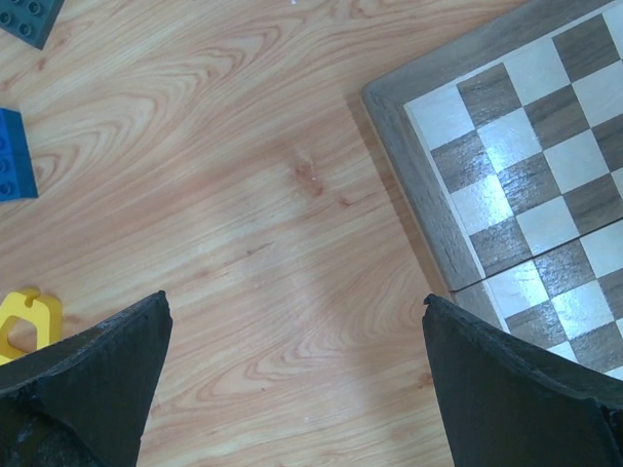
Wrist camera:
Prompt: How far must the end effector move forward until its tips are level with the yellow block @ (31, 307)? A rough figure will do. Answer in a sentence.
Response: For the fingertips to be even with the yellow block @ (31, 307), the arm must advance 9 cm.

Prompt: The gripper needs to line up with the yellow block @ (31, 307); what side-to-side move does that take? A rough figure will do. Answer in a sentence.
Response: For the fingers to line up with the yellow block @ (31, 307), the hand should shift 20 cm to the left.

